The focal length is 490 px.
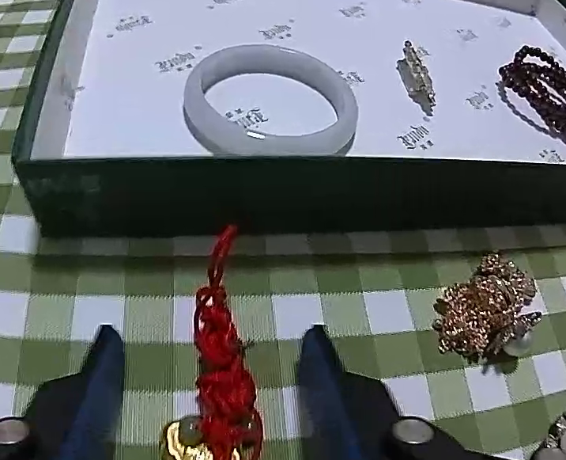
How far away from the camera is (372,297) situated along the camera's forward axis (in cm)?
14.9

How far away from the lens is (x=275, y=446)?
0.380 ft

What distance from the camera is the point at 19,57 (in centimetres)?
19.3

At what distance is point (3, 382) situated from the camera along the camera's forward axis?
11.0 centimetres

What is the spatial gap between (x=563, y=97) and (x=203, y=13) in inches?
8.29

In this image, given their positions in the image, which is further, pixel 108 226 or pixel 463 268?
pixel 463 268

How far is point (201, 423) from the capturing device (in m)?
0.110

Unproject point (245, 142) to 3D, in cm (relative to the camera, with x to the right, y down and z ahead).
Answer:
(-1.3, -3.0, 16.9)

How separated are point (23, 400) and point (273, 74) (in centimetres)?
16.3

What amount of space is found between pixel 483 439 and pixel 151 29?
0.220m

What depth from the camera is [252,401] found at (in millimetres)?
117

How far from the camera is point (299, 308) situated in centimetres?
14.2

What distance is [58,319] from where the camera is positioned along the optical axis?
0.125 m

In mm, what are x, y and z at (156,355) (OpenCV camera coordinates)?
(-33, 34, 125)

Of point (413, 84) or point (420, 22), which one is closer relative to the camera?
point (413, 84)

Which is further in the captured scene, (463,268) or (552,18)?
(552,18)

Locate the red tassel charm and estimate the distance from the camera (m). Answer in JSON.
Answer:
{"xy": [217, 404], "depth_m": 0.112}

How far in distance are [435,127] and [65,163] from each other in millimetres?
156
